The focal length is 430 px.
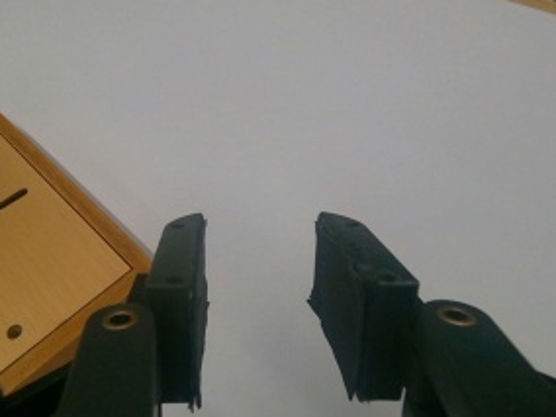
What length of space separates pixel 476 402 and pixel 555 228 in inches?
8.14

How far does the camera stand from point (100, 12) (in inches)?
14.11

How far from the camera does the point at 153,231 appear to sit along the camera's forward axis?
219 millimetres

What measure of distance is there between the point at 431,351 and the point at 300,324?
128 mm

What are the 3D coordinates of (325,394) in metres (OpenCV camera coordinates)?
(0.019, 0.075, 0.173)

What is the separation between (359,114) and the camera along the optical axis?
28.0 centimetres

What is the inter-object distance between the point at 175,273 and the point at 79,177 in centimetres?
19.7

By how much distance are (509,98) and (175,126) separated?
0.214 metres

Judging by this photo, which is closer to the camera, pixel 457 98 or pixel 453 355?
pixel 453 355

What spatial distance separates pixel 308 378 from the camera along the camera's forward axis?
0.176 metres

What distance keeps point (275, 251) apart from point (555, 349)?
12.4 centimetres

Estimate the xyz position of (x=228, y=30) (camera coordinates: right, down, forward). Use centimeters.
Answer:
(-4.1, -14.4, 34.4)

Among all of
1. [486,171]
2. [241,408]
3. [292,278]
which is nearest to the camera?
[241,408]

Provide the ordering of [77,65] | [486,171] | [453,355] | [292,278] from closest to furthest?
[453,355] < [292,278] < [486,171] < [77,65]

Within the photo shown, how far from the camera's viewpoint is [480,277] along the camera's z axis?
0.209 metres

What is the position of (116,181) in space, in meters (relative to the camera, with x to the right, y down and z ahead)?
(-0.095, -0.016, 0.241)

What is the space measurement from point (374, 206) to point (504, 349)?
0.170m

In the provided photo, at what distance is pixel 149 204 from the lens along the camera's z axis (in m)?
0.231

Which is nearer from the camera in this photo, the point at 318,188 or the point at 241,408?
the point at 241,408

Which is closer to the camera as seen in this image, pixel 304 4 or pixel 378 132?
pixel 378 132

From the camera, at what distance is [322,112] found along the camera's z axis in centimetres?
28.2

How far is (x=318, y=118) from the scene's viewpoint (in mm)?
278

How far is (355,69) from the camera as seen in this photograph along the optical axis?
0.311 m
